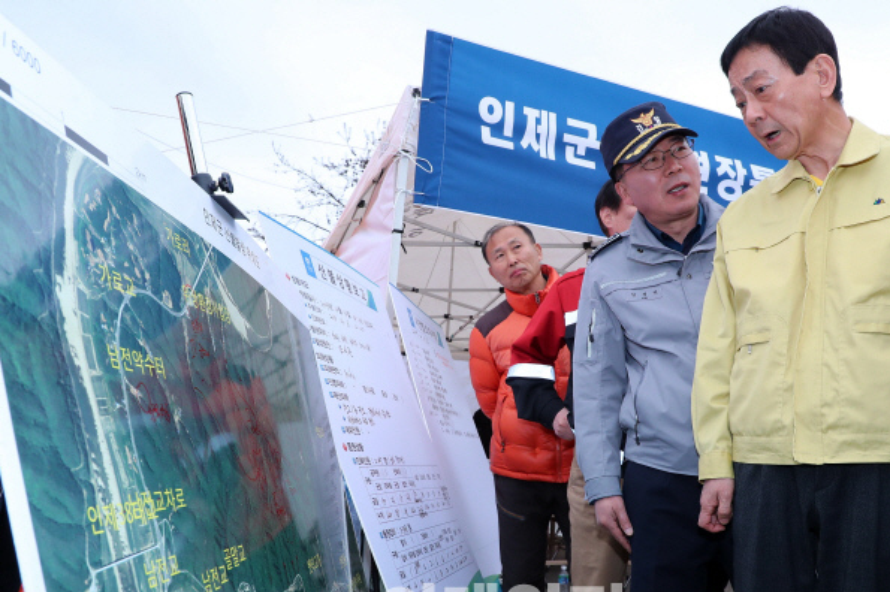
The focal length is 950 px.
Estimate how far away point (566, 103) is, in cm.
464.1
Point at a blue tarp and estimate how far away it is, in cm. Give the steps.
Pixel: (546, 136)
Edges: (421, 124), (780, 163)
Size in the image = sqrt((780 - 421)^2 + (163 - 124)^2) = 361 px
True size: about 170.0 cm
Depth = focal length * true size / size in the image = 950 * 170.0 / 361 = 447.4 cm
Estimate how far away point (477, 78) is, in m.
4.328
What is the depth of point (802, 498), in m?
1.758
